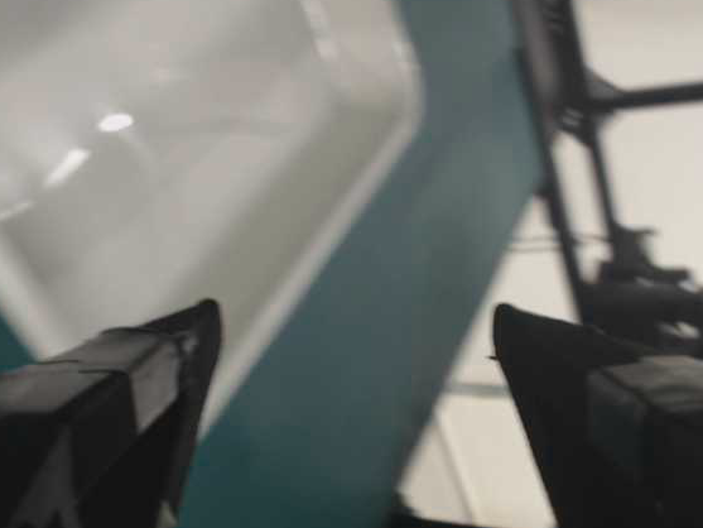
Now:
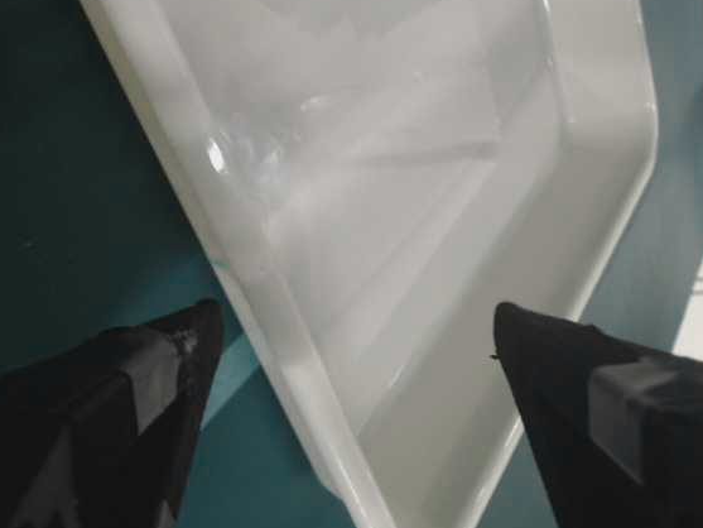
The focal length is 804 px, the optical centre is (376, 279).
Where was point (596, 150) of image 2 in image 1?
[361, 110]
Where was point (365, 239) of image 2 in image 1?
[99, 185]
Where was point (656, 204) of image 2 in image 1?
[456, 160]
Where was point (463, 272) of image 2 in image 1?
[217, 216]
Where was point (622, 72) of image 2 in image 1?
[377, 40]
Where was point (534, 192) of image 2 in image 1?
[297, 148]
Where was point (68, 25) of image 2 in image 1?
out of view
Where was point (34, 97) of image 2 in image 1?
out of view
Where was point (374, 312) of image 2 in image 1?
[114, 248]
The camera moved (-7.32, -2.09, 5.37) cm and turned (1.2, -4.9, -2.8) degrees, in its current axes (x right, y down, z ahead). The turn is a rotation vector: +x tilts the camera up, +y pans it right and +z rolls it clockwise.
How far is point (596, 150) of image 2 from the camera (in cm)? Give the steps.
Match in image 1: (361, 110)
Lens distortion: small
With the camera's turn undone = (361, 110) rotated by (-1.2, 4.9, 2.8) degrees = (438, 128)
Parallax in x = 438 − 596 = -158 px
Pixels from centre = 438 − 376 = 62 px
Depth = (focal length × move right − pixels from centre × move ahead) / parallax = (804 × (-7.32) − 62 × 5.37) / (-158) = (-5885.28 − 332.94) / (-158) = -6218.22 / (-158) = 39.4 cm
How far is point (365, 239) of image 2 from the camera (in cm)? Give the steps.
Match in image 1: (99, 185)
Lens distortion: small
With the camera's turn undone = (99, 185) rotated by (-1.2, 4.9, 2.8) degrees = (179, 193)
Parallax in x = 179 − 365 = -186 px
Pixels from centre = 179 − 376 = -197 px
Depth = (focal length × move right − pixels from centre × move ahead) / parallax = (804 × (-7.32) − (-197) × 5.37) / (-186) = (-5885.28 − (-1057.89)) / (-186) = -4827.39 / (-186) = 26.0 cm
